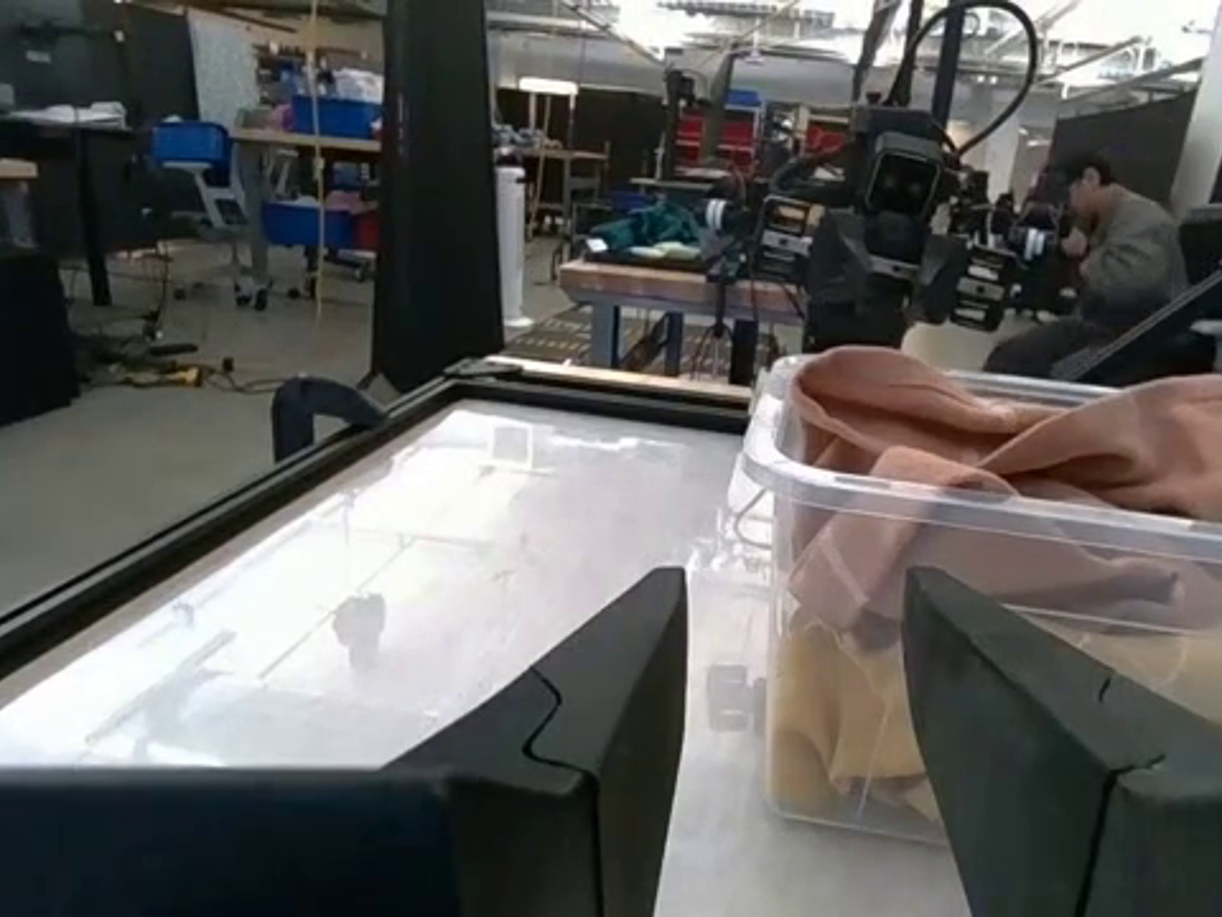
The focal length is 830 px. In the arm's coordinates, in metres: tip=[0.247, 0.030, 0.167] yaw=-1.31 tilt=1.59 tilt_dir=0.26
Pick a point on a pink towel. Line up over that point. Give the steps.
Pink towel: at (1149, 449)
Going straight down, the gripper lands: below the image
Offset right in the image ≈ 0.158 m
Offset up in the image ≈ 0.213 m
Image right, in the arm's axes = (cos(yaw), sin(yaw)) = (cos(-1.31), sin(-1.31)) = (0.258, -0.966)
Image up, in the arm's axes = (-sin(yaw), cos(yaw)) = (0.966, 0.258)
Move = offset right × image right + offset up × image up = 0.158 × (0.258, -0.966) + 0.213 × (0.966, 0.258) = (0.247, -0.098) m
New position = tip + move = (0.247, 0.030) + (0.247, -0.098) = (0.494, -0.068) m
Distance to move = √(0.247² + (-0.098)²) = 0.266 m
Lined up before the move (within 0.02 m)? 0.266 ≥ 0.02, so no
